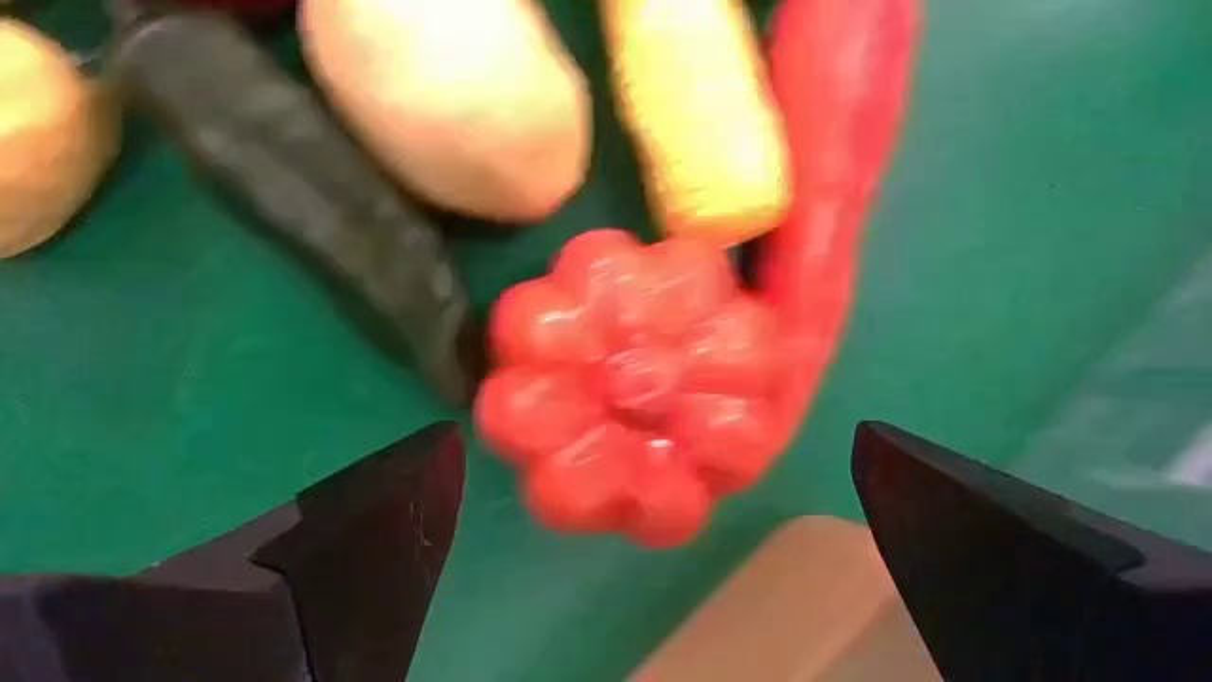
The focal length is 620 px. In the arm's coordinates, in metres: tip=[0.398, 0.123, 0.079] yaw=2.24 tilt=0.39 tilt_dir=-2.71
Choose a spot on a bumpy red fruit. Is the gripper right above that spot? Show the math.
Bumpy red fruit: pixel (635, 387)
Where the gripper would land: (642, 433)
Gap right in the image ≈ -0.002 m
Gap up in the image ≈ 0.010 m
Image right, in the arm's axes = (cos(yaw), sin(yaw)) = (cos(2.24), sin(2.24)) = (-0.620, 0.784)
Image up, in the arm's axes = (-sin(yaw), cos(yaw)) = (-0.784, -0.620)
Move = gap right × image right + gap up × image up = -0.002 × (-0.620, 0.784) + 0.010 × (-0.784, -0.620) = (-0.007, -0.008) m
New position = tip + move = (0.398, 0.123) + (-0.007, -0.008) = (0.391, 0.115) m
Distance to move = √((-0.007)² + (-0.008)²) = 0.011 m
Lined up (within 0.02 m)? 0.011 < 0.02, so yes
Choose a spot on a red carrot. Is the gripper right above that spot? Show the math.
Red carrot: pixel (832, 190)
Where the gripper would land: (642, 433)
Gap right in the image ≈ 0.059 m
Gap up in the image ≈ 0.065 m
Image right, in the arm's axes = (cos(yaw), sin(yaw)) = (cos(2.24), sin(2.24)) = (-0.620, 0.784)
Image up, in the arm's axes = (-sin(yaw), cos(yaw)) = (-0.784, -0.620)
Move = gap right × image right + gap up × image up = 0.059 × (-0.620, 0.784) + 0.065 × (-0.784, -0.620) = (-0.088, 0.006) m
New position = tip + move = (0.398, 0.123) + (-0.088, 0.006) = (0.310, 0.129) m
Distance to move = √((-0.088)² + 0.006²) = 0.088 m
Lined up (within 0.02 m)? 0.088 ≥ 0.02, so no
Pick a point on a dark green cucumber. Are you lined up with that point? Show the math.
Dark green cucumber: pixel (303, 171)
Where the gripper would land: (642, 433)
Gap right in the image ≈ -0.083 m
Gap up in the image ≈ 0.064 m
Image right, in the arm's axes = (cos(yaw), sin(yaw)) = (cos(2.24), sin(2.24)) = (-0.620, 0.784)
Image up, in the arm's axes = (-sin(yaw), cos(yaw)) = (-0.784, -0.620)
Move = gap right × image right + gap up × image up = -0.083 × (-0.620, 0.784) + 0.064 × (-0.784, -0.620) = (0.001, -0.105) m
New position = tip + move = (0.398, 0.123) + (0.001, -0.105) = (0.399, 0.018) m
Distance to move = √(0.001² + (-0.105)²) = 0.105 m
Lined up (within 0.02 m)? 0.105 ≥ 0.02, so no
